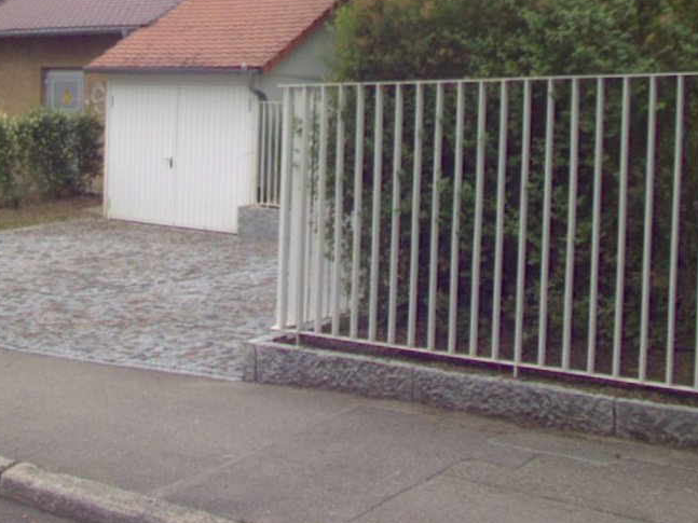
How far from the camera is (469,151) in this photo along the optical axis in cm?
619

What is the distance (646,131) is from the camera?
17.8 feet

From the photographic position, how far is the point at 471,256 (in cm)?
597

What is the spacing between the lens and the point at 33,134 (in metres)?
17.0

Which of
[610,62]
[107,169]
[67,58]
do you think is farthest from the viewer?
[67,58]

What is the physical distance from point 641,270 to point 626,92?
36.4 inches

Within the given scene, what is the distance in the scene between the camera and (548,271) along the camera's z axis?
230 inches

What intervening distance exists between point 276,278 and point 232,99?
522 centimetres

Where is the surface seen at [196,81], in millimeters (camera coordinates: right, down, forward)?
(-2244, -2576, 15684)

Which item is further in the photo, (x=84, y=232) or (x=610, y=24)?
(x=84, y=232)

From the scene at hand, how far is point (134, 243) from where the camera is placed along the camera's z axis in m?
13.8

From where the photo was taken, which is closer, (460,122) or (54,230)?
(460,122)

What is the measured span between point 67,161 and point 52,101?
100 cm

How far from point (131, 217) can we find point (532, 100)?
11686 millimetres

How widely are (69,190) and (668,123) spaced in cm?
1411

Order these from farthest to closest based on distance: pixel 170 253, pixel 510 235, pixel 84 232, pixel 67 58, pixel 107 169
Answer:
pixel 67 58 > pixel 107 169 > pixel 84 232 > pixel 170 253 > pixel 510 235

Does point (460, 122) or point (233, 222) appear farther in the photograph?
point (233, 222)

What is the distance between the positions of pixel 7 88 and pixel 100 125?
349 cm

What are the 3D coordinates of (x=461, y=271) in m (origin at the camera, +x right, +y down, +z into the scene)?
(0.60, 0.04, 6.24)

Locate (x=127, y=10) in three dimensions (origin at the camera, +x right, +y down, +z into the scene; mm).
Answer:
(-3858, -4257, 18257)

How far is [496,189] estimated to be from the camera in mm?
5823

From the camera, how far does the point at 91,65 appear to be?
18.9 metres

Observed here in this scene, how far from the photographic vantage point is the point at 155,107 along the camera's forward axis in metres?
16.1
